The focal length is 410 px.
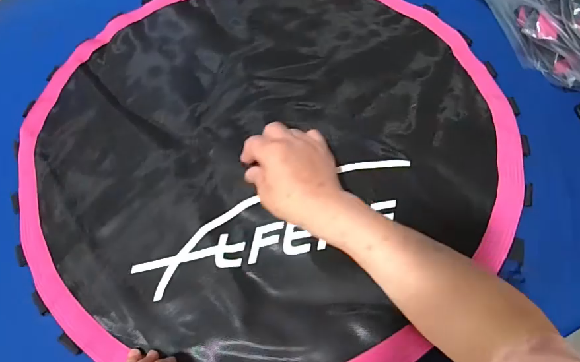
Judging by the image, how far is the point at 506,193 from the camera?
479 mm

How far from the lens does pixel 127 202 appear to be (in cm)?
49.8

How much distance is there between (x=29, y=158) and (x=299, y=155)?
401 millimetres

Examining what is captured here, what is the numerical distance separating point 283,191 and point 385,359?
8.07 inches

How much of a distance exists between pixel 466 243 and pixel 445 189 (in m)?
0.075

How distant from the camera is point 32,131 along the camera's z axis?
517 mm

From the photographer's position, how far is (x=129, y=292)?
0.440 m

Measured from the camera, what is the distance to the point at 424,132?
0.535m

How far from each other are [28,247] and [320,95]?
0.463 meters

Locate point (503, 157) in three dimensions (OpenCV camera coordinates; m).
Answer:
(0.289, -0.039, 0.502)

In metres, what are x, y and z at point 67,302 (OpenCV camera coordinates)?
(-0.275, 0.138, 0.428)

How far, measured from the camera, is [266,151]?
43.9 centimetres

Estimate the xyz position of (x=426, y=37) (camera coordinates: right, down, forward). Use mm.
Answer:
(221, -245, 624)

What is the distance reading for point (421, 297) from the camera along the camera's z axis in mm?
347

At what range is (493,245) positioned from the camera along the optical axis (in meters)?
0.455

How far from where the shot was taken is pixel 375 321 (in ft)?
1.360

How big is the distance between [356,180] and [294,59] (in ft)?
0.752
